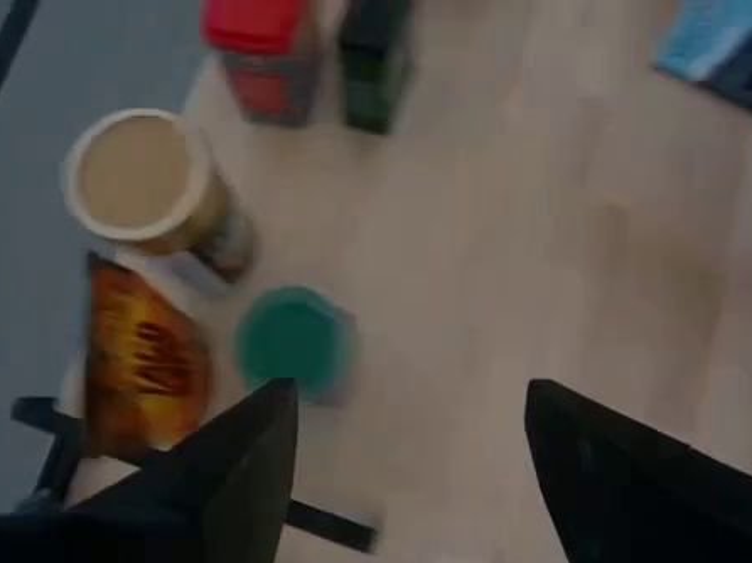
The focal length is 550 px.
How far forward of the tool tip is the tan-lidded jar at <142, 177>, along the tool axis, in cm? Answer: 12.0 cm
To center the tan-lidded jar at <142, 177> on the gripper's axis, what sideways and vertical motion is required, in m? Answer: Left: 0.097 m, then up: 0.031 m
